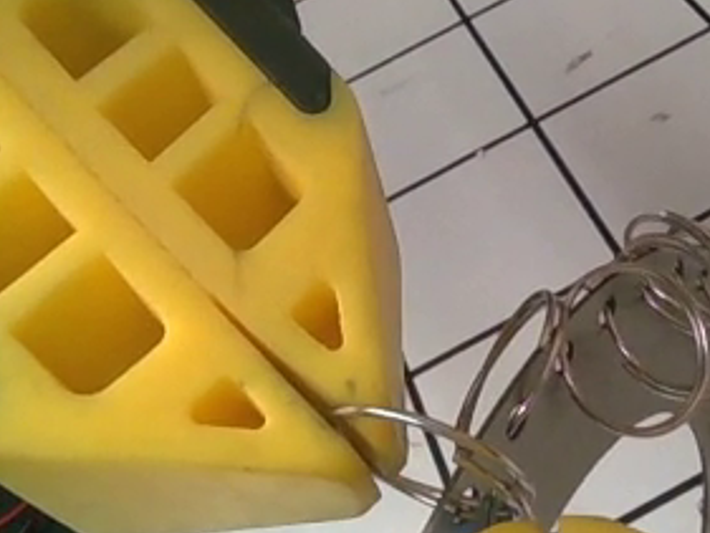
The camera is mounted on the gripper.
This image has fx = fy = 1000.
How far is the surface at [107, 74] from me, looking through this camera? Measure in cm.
10.3 centimeters or so.

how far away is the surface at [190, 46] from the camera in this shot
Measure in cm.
Approximately 10.4 centimeters.

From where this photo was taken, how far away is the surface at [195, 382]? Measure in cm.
It's 9.7 centimeters away.

